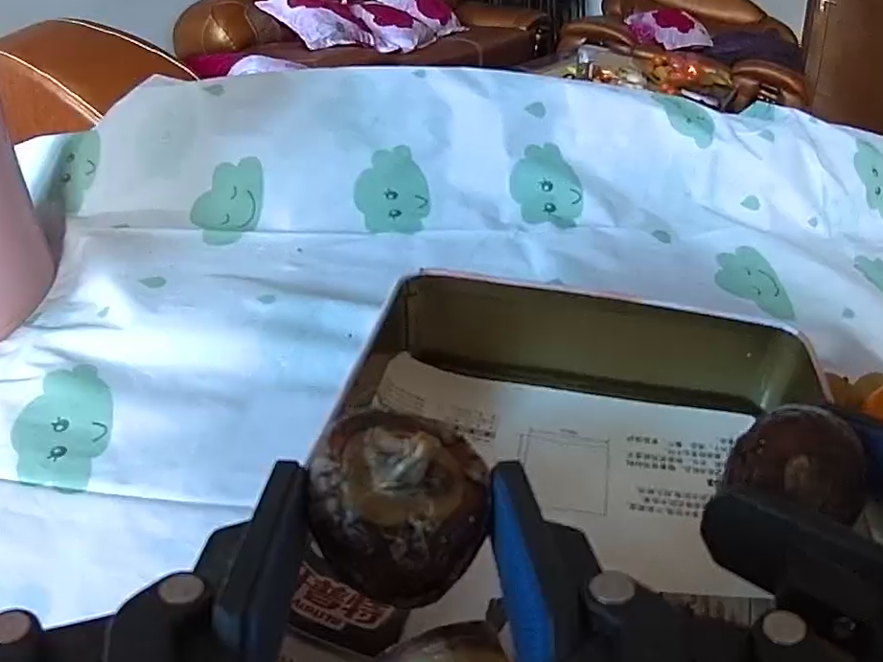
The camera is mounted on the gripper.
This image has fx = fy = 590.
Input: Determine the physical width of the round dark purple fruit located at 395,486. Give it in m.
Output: 0.034
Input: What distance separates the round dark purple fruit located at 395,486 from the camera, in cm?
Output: 10.5
